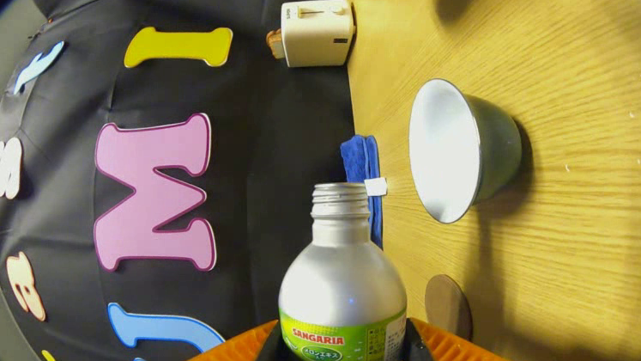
So how far away from us is pixel column 341, row 88 in this picture? Report lengths in cm.
Answer: 69.9 centimetres
What is the depth value of pixel column 390, row 263? Report lengths in cm.
Answer: 11.7 centimetres
Looking at this photo, what's the depth of pixel column 135, row 299? Report lengths in cm.
Answer: 47.1 centimetres
Along the viewing direction, how far away is pixel column 542, row 269? Report lengths in cm.
Answer: 9.8 centimetres
